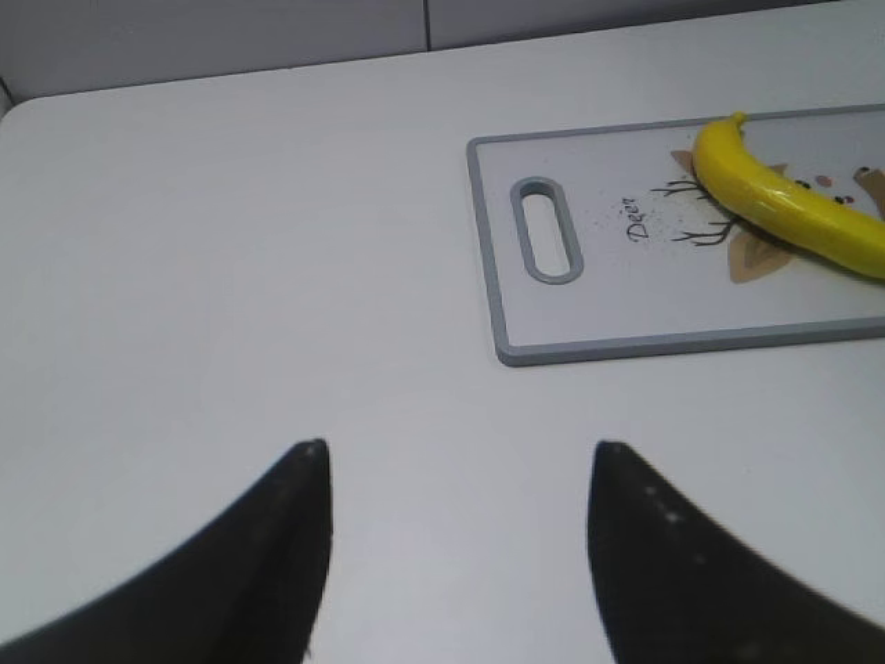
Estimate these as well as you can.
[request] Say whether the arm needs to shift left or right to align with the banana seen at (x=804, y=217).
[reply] Easy: right.
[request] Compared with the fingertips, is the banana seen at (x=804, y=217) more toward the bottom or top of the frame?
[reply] The banana seen at (x=804, y=217) is closer to the top edge than the fingertips.
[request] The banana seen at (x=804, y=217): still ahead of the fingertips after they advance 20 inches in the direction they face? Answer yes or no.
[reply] no
